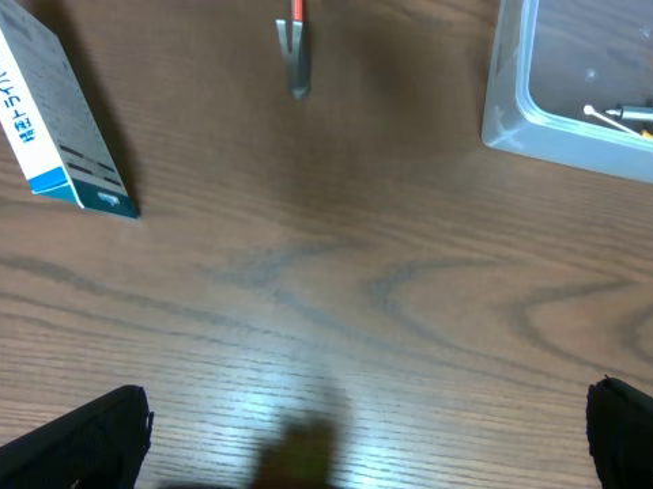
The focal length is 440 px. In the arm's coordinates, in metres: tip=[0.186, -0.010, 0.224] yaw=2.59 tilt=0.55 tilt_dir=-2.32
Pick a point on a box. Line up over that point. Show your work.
Box: at (15, 48)
Spot straight below the gripper: (329, 314)
Offset right in the picture: about -0.187 m
Offset up in the picture: about 0.156 m
Picture right, in the arm's axes = (cos(yaw), sin(yaw)) = (cos(2.59), sin(2.59)) = (-0.852, 0.524)
Picture up, in the arm's axes = (-sin(yaw), cos(yaw)) = (-0.524, -0.852)
Move = offset right * picture right + offset up * picture up = -0.187 * (-0.852, 0.524) + 0.156 * (-0.524, -0.852) = (0.078, -0.231) m
Goal = tip + move = (0.186, -0.010) + (0.078, -0.231) = (0.264, -0.241) m
Length of the move = sqrt(0.078^2 + (-0.231)^2) = 0.244 m
Lined up before moving (within 0.02 m)? 0.244 >= 0.02, so no
